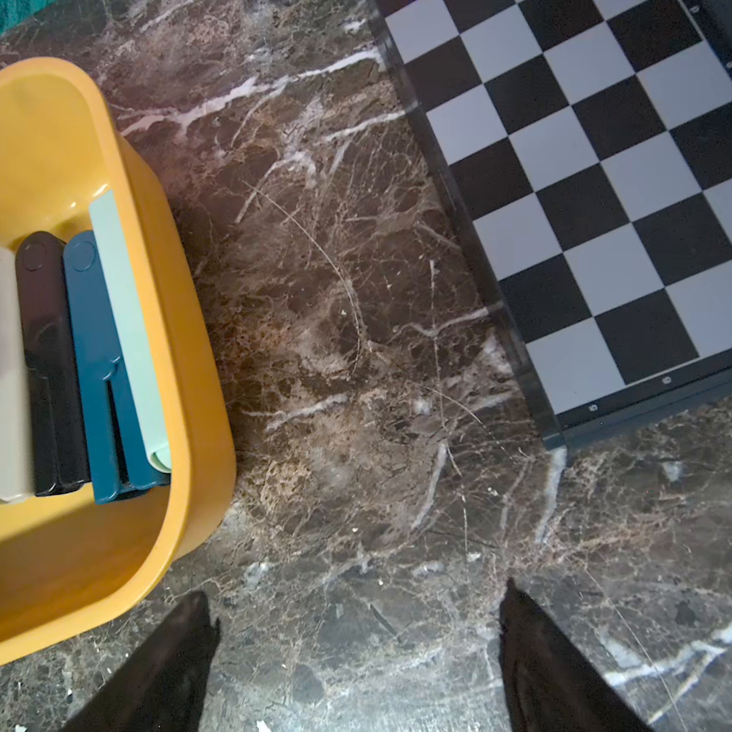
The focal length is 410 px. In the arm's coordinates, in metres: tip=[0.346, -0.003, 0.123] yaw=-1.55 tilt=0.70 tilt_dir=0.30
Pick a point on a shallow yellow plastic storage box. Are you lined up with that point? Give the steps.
Shallow yellow plastic storage box: at (1, 169)
Spot straight below the gripper: (403, 534)
Offset right in the image: about -0.222 m
Offset up in the image: about 0.185 m
Image right, in the arm's axes = (cos(yaw), sin(yaw)) = (cos(-1.55), sin(-1.55)) = (0.021, -1.000)
Image up, in the arm's axes = (-sin(yaw), cos(yaw)) = (1.000, 0.021)
Move = offset right * image right + offset up * image up = -0.222 * (0.021, -1.000) + 0.185 * (1.000, 0.021) = (0.180, 0.226) m
New position = tip + move = (0.346, -0.003) + (0.180, 0.226) = (0.526, 0.223) m
Distance to move = sqrt(0.180^2 + 0.226^2) = 0.289 m
Lined up (within 0.02 m)? 0.289 >= 0.02, so no
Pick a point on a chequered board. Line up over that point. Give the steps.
Chequered board: at (664, 255)
Spot straight below the gripper: (403, 534)
Offset right in the image: about 0.108 m
Offset up in the image: about 0.108 m
Image right, in the arm's axes = (cos(yaw), sin(yaw)) = (cos(-1.55), sin(-1.55)) = (0.021, -1.000)
Image up, in the arm's axes = (-sin(yaw), cos(yaw)) = (1.000, 0.021)
Move = offset right * image right + offset up * image up = 0.108 * (0.021, -1.000) + 0.108 * (1.000, 0.021) = (0.110, -0.106) m
New position = tip + move = (0.346, -0.003) + (0.110, -0.106) = (0.456, -0.109) m
Distance to move = sqrt(0.110^2 + (-0.106)^2) = 0.153 m
Lined up already (within 0.02 m)? 0.153 >= 0.02, so no
